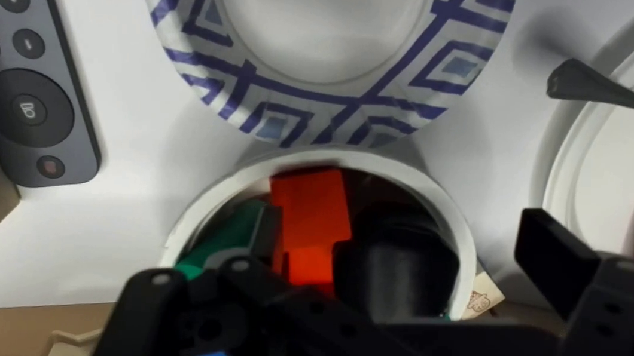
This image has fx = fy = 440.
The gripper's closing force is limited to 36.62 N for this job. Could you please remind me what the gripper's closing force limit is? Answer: The closing force limit is 36.62 N.
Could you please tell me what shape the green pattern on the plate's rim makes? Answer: It's blue-purple, with nested diamonds.
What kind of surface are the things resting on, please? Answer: A flat white surface
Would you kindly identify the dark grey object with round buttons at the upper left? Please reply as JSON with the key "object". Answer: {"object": "remote control"}
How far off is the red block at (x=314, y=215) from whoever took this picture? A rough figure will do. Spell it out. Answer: One hundred seventy-seven millimetres
